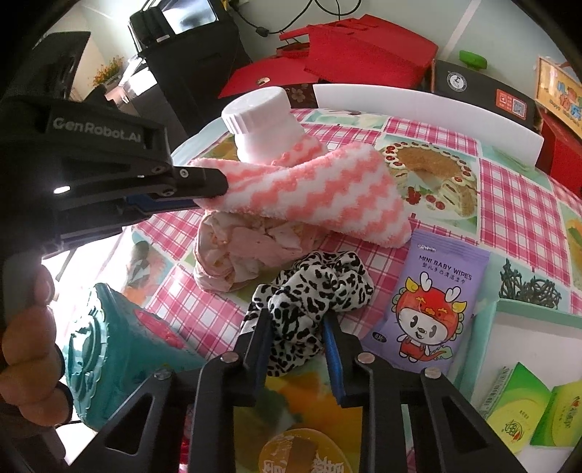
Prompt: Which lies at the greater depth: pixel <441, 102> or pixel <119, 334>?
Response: Pixel <441, 102>.

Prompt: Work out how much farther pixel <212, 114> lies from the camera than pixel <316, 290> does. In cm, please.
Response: About 40.4 centimetres.

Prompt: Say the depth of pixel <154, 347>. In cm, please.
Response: About 9.4 centimetres.

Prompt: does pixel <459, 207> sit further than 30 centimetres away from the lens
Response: No.

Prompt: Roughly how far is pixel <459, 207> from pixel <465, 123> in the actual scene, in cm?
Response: About 18.9 centimetres.

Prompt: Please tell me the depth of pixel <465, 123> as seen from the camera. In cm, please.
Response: About 20.4 centimetres.

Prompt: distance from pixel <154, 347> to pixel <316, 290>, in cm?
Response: About 9.3 centimetres.

